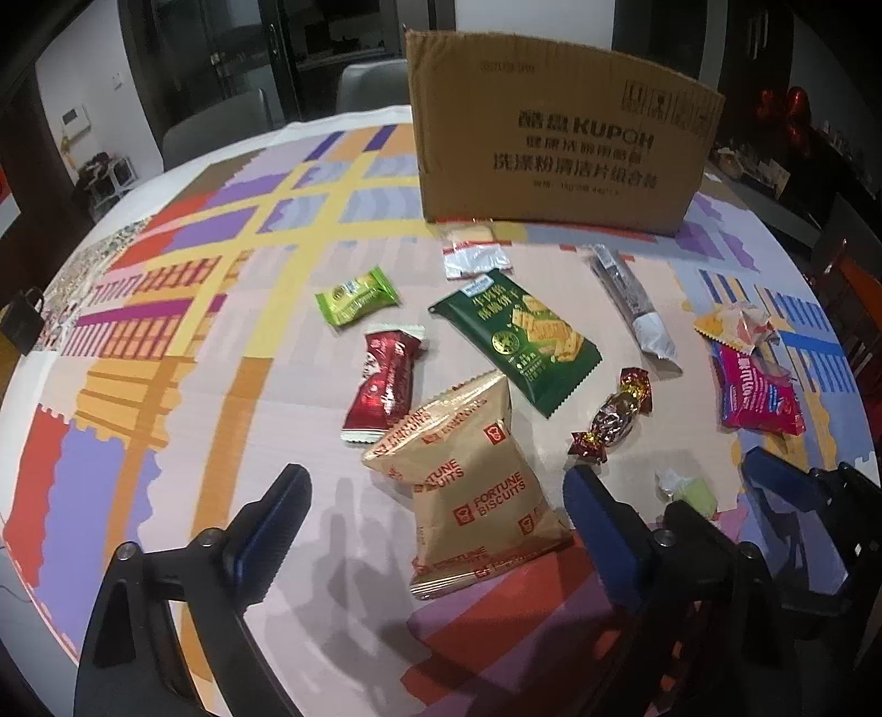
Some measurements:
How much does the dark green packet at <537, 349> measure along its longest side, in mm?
It measures roughly 83 mm.
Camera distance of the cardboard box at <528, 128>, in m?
The depth is 0.174 m.
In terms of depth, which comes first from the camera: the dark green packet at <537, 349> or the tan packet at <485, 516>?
Closer: the tan packet
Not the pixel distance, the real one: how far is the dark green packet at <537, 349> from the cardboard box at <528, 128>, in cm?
My estimate is 15.0 cm.
